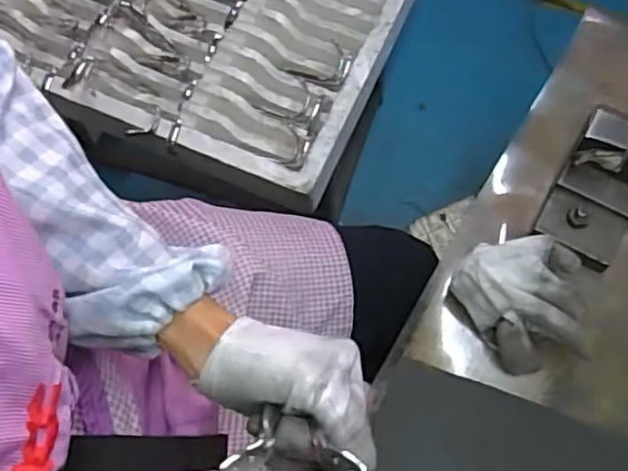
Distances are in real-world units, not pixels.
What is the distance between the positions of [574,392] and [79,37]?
777 millimetres

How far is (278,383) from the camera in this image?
1.122 ft

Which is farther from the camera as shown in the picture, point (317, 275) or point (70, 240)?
point (317, 275)

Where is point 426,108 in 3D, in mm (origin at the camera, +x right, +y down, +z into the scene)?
(272, -306, 1518)

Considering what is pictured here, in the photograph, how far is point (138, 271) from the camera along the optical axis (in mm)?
364

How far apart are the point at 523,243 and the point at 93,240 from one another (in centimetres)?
28.5

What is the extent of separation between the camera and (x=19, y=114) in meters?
0.379

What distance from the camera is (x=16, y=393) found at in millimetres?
259

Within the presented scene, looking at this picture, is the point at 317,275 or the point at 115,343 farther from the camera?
the point at 317,275

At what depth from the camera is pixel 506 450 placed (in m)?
0.467

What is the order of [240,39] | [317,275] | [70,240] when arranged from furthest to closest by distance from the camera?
1. [240,39]
2. [317,275]
3. [70,240]

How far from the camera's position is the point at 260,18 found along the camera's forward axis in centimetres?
88.2

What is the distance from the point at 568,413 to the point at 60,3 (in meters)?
0.867

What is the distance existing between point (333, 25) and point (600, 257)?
56.6 centimetres

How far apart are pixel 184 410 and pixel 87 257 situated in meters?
0.164

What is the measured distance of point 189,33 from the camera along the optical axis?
889 mm

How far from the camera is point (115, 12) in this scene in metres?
0.873

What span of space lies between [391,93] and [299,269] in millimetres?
1057

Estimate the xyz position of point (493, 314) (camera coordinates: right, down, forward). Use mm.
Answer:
(128, 56, 461)

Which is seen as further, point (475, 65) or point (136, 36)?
point (475, 65)

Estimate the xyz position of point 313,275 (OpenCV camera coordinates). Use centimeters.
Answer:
(0.0, 3.6, 59.7)

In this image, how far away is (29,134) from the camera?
375 mm

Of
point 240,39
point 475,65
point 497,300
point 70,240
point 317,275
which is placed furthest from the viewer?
point 475,65
